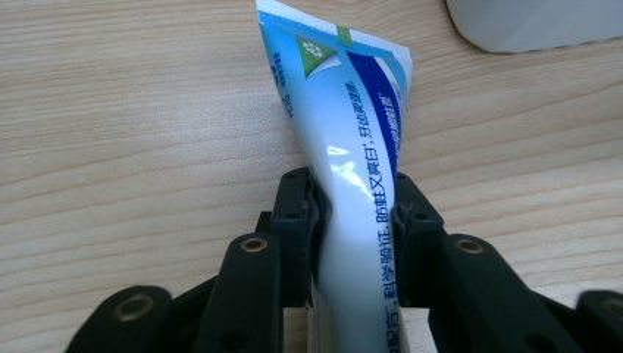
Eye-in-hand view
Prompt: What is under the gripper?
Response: A light wood-grain surface is under the gripper.

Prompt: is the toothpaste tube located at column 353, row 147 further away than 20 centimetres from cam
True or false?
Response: false

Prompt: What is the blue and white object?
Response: It is a tube of toothpaste.

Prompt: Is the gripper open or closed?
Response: The gripper is closed around an object.

